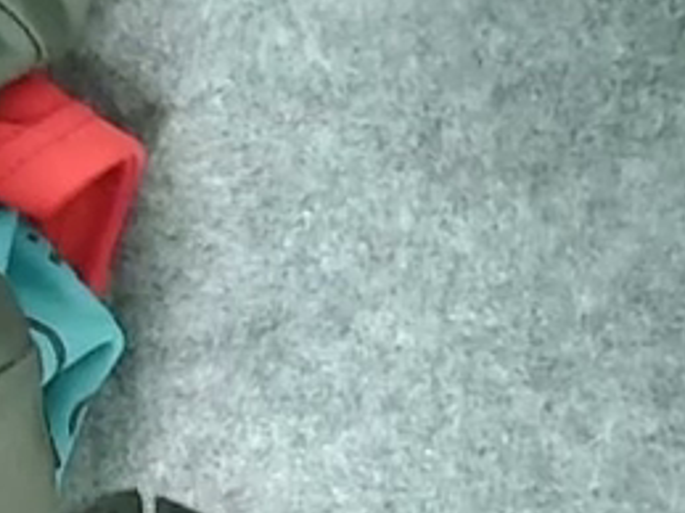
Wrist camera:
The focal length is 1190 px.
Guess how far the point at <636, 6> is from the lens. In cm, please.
Depth: 25.6 centimetres.
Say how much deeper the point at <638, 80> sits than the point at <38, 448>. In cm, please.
Depth difference is 5.2 centimetres.
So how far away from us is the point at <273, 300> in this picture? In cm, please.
Looks like 25.8 centimetres.
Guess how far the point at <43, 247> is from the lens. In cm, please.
Maybe 23.4 centimetres.
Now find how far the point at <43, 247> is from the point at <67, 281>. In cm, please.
That's roughly 0.8 centimetres.
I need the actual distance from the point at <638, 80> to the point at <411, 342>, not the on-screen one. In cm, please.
It comes to 7.1 centimetres.
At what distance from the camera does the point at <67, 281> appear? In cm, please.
I'd estimate 23.4 centimetres.
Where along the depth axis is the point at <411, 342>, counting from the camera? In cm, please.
The camera is 25.9 centimetres from the point at <411, 342>.
